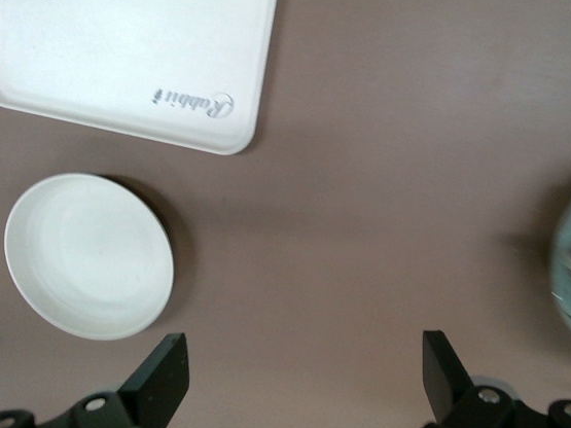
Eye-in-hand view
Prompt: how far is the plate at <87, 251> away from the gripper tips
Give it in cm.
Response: Approximately 41.6 cm.

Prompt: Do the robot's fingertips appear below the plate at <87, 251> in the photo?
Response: Yes.

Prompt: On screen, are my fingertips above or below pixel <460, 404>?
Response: Above.

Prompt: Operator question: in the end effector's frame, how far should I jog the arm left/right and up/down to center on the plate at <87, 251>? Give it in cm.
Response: Left 27.7 cm; down 4.4 cm.

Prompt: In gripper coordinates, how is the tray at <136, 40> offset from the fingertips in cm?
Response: Left 18.9 cm; up 18.9 cm; forward 27.1 cm.

